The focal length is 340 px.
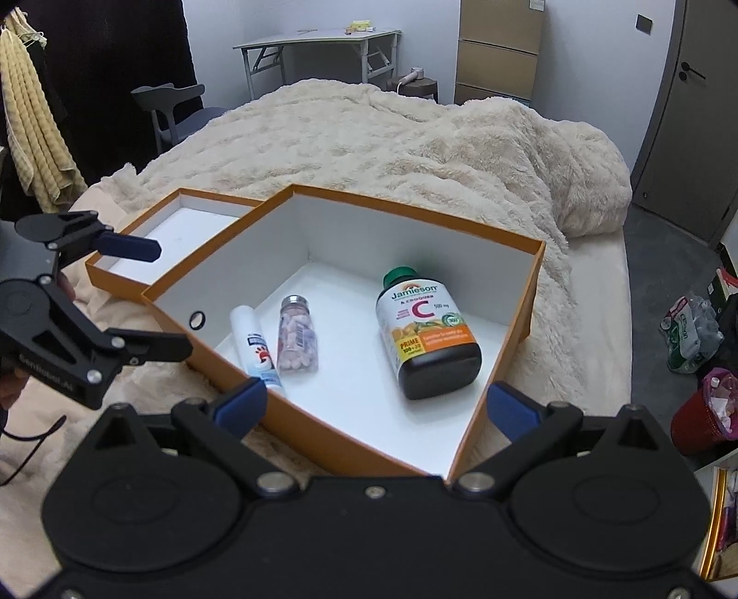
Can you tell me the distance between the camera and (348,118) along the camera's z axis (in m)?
1.075

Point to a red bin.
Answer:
(700, 414)

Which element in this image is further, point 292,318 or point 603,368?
point 603,368

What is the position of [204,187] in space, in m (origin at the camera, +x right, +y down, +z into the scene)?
(-0.455, -0.287, 0.781)

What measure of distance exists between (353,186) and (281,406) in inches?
22.11

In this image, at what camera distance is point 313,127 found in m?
1.028

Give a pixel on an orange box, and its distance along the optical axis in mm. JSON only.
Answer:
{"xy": [415, 239], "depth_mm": 335}

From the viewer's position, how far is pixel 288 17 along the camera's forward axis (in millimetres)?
1764

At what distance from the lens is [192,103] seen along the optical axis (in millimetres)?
1778

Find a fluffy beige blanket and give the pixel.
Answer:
(415, 138)

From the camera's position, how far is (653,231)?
1.496 metres

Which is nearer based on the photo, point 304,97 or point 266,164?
point 266,164

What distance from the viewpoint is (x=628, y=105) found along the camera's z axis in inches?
49.56

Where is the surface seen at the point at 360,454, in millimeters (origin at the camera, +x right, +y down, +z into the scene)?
(-8, 79, 157)

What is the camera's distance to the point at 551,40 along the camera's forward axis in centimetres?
124.5

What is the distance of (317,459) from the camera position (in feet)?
0.719

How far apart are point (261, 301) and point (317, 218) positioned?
0.122 m

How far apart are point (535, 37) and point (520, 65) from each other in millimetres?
173

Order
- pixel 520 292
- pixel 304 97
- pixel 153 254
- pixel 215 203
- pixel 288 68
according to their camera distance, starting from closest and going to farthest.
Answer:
pixel 153 254
pixel 520 292
pixel 215 203
pixel 304 97
pixel 288 68

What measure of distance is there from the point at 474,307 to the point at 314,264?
217 mm

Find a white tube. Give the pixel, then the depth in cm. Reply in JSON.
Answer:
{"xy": [255, 350], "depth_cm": 31.6}
